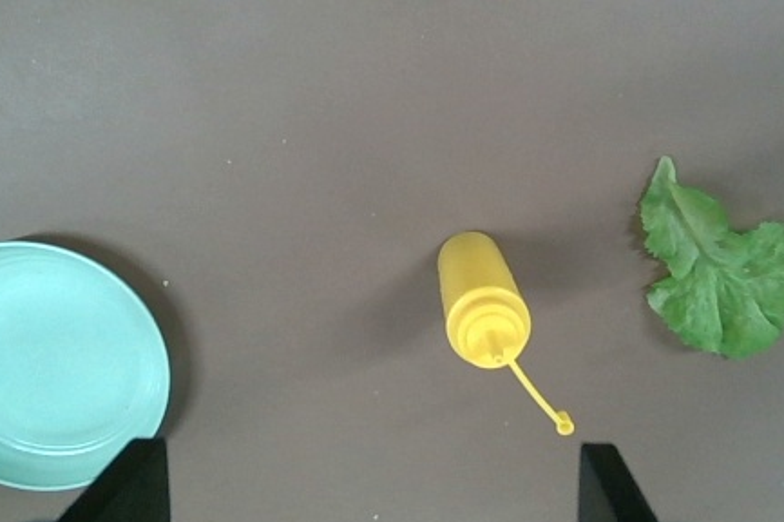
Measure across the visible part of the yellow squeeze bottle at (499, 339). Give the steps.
Physical span ~ 4.2 cm
Edges: (461, 355), (530, 327)
Span in the image = sqrt((530 - 461)**2 + (355 - 327)**2) = 74 px
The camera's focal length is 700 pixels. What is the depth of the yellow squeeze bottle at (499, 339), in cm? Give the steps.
Depth = focal length * physical span / span in the image = 700 * 4.2 / 74 = 39.7 cm
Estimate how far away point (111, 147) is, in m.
0.505
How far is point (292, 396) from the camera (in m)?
0.552
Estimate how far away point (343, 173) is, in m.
0.514
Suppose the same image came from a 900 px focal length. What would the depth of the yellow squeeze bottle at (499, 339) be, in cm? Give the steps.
Depth = focal length * physical span / span in the image = 900 * 4.2 / 74 = 51.1 cm
